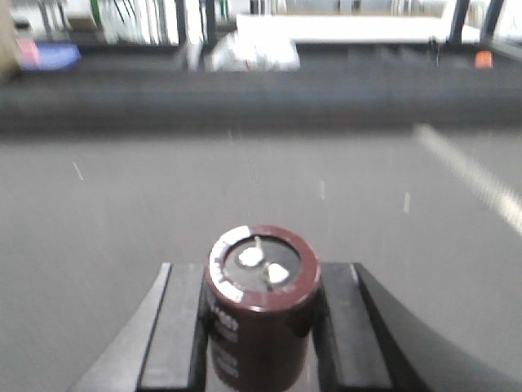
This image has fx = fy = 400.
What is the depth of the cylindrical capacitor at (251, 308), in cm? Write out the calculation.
Real size ≈ 2.5 cm
Endpoints: (209, 308), (312, 308)
Apparent size = 312 − 209 = 103 px
Distance = focal length × real size / apparent size = 400 × 2.5 / 103 = 9.7 cm
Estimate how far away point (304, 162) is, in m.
0.567
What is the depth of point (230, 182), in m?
0.512
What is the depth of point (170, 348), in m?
0.080
